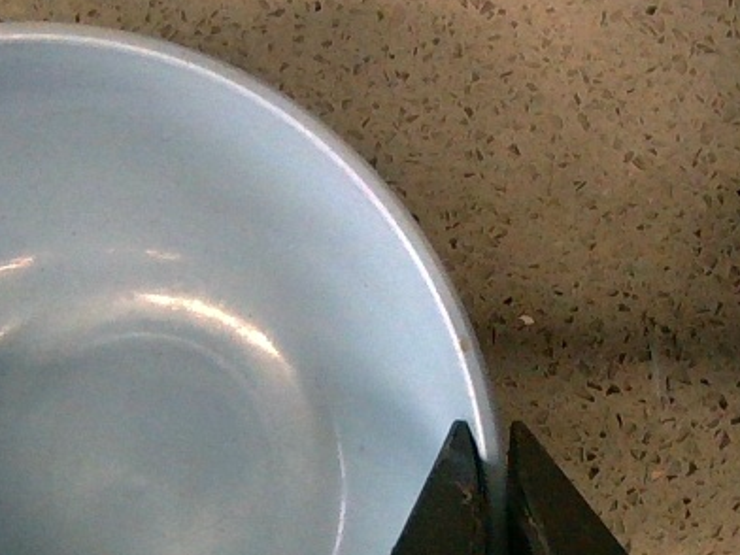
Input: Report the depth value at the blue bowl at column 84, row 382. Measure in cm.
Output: 13.9 centimetres
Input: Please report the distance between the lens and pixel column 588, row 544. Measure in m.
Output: 0.075 metres
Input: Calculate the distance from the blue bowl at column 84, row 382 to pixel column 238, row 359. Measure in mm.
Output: 29 millimetres
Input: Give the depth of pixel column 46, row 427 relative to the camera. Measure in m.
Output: 0.138 metres
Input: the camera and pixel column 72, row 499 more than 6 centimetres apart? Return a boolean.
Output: True
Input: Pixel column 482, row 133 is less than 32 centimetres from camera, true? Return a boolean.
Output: True
